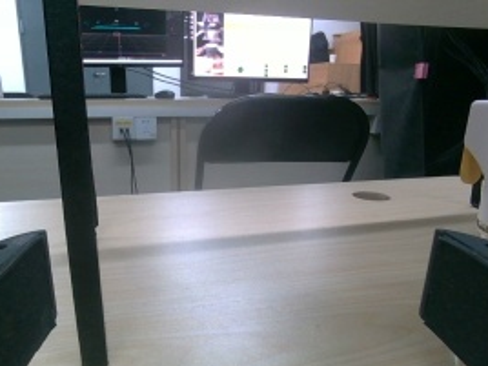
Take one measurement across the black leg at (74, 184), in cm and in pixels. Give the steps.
Actual size ≈ 1.4 cm
Opposite edges: (61, 186), (94, 183)
Apparent size = √((94 − 61)² + (186 − 183)²) = 33 px
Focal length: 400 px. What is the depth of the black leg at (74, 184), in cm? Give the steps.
Distance from the camera = focal length × actual size / apparent size = 400 × 1.4 / 33 = 17.0 cm
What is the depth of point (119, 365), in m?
0.205
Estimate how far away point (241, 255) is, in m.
0.343
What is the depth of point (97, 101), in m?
1.455
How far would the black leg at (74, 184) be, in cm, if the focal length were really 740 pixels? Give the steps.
Distance from the camera = focal length × actual size / apparent size = 740 × 1.4 / 33 = 31.4 cm
